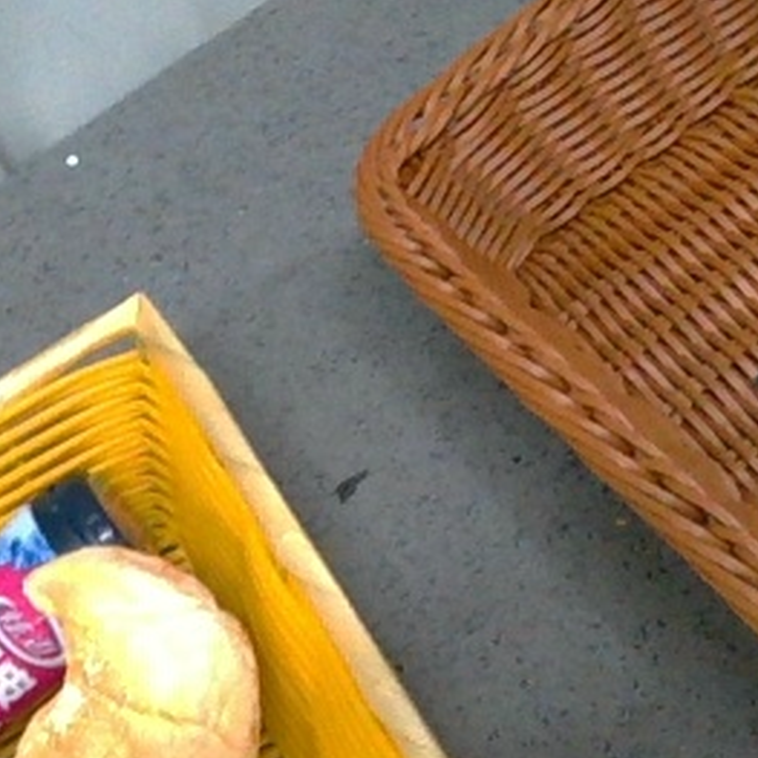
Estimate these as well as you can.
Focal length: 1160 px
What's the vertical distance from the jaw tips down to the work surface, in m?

0.209 meters

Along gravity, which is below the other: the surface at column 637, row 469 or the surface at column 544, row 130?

The surface at column 544, row 130

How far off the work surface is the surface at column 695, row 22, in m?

0.037 meters

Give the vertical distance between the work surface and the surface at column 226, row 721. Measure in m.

0.054 meters

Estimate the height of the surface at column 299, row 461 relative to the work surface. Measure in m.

0.000 meters

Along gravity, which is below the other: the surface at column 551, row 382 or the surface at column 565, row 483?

The surface at column 565, row 483

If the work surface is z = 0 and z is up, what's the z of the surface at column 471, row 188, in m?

0.042 meters

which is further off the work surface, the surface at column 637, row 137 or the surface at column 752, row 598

The surface at column 752, row 598

